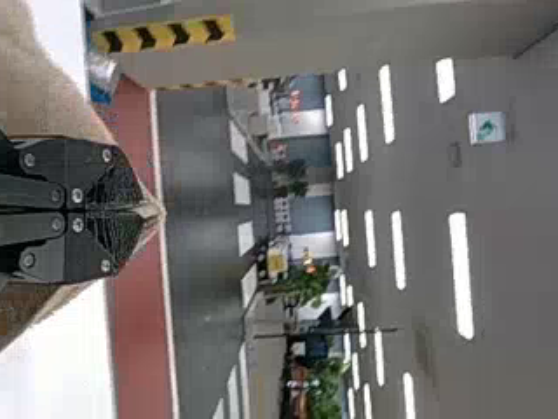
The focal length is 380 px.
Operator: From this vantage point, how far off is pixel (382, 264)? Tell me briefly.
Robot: About 760 cm.
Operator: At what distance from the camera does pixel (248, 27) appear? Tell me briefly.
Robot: It's roughly 202 cm from the lens.
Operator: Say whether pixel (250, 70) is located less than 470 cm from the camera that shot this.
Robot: Yep
